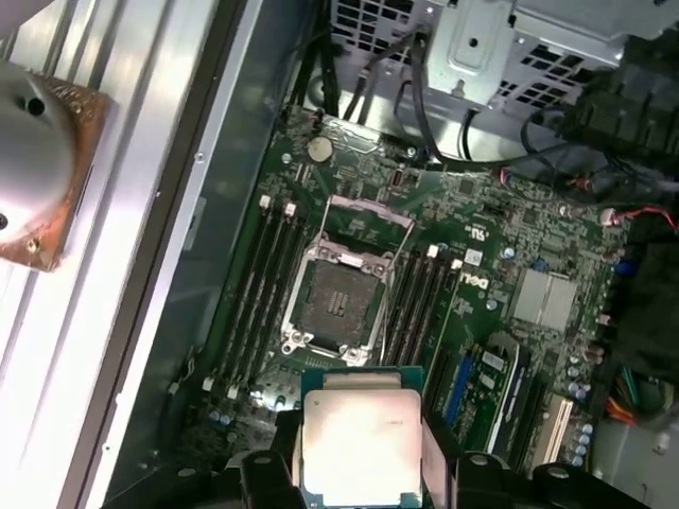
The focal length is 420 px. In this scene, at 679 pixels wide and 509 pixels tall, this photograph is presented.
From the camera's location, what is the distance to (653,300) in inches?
11.71

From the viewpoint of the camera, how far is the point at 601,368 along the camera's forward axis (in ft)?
1.100

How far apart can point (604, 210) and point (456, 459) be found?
1.032ft

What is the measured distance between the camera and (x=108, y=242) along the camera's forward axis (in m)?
0.357

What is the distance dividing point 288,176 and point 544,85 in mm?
209

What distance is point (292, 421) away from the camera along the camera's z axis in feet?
0.458

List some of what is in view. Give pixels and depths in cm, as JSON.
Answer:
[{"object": "copper-based heatsink", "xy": [37, 180], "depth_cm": 31.6}, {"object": "cpu", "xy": [361, 439], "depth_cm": 14.9}]

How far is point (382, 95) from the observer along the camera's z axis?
35.6 cm

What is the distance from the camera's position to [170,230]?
0.617 feet

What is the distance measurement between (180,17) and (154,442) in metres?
0.341

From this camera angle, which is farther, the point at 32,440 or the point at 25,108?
the point at 32,440

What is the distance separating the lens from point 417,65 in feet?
0.883

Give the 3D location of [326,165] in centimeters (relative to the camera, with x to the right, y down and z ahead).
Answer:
(-0.9, -7.5, 34.1)

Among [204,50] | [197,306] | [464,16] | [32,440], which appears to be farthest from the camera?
[32,440]

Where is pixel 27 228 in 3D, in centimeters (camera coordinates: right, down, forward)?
(-25.0, -2.4, 33.5)

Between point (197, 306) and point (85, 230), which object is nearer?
point (197, 306)

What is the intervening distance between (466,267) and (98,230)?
1.022ft

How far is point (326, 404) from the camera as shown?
0.150 meters
